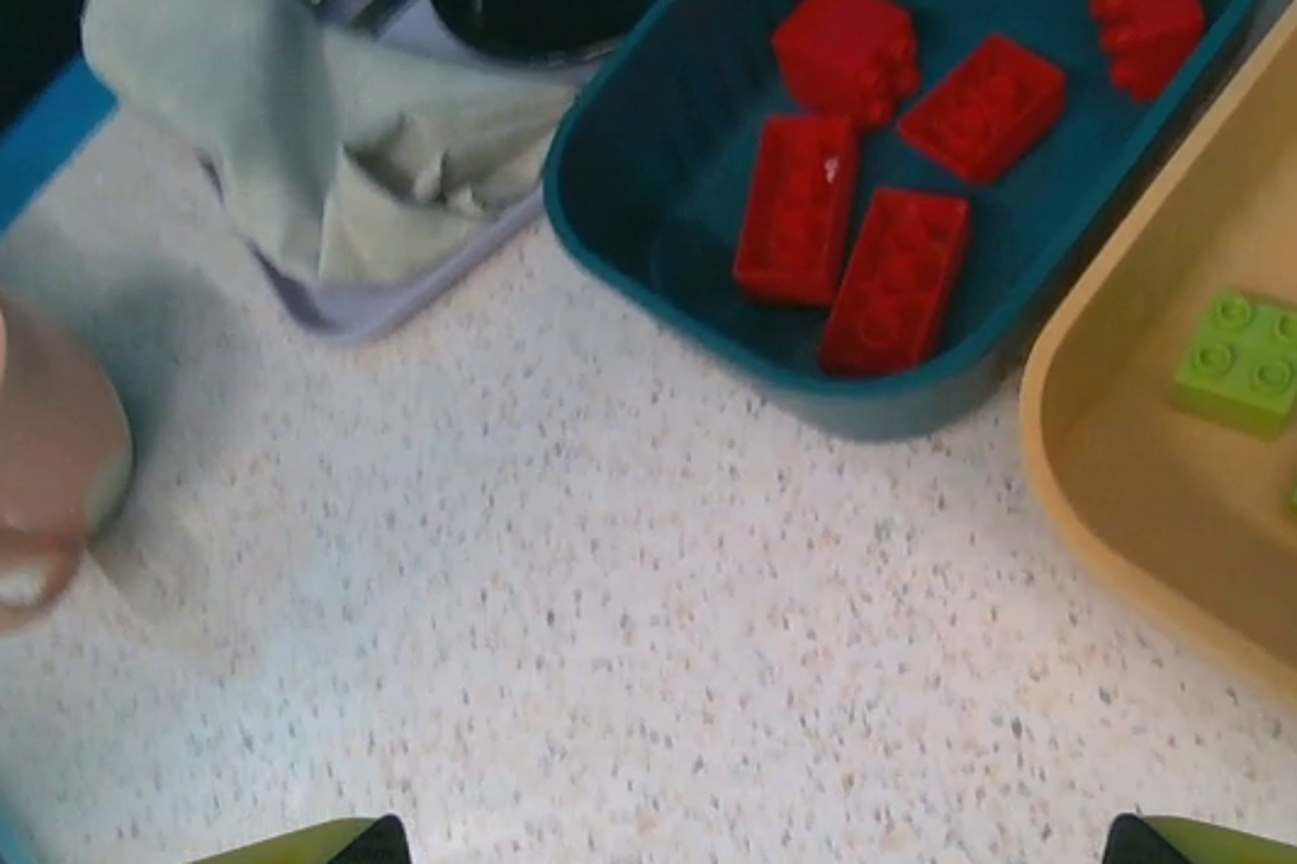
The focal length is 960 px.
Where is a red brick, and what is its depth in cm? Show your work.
Location: (865, 259)
Edge pixels: (847, 268), (947, 300)
Size in the image = sqrt((947 - 847)**2 + (300 - 268)**2) = 105 px
True size ~ 3.5 cm
Depth = focal length * true size / size in the image = 960 * 3.5 / 105 = 32.0 cm
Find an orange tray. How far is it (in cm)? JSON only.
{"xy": [1225, 575], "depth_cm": 27.1}
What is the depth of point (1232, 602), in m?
0.268
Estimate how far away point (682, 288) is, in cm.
34.9
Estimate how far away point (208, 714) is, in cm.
34.9
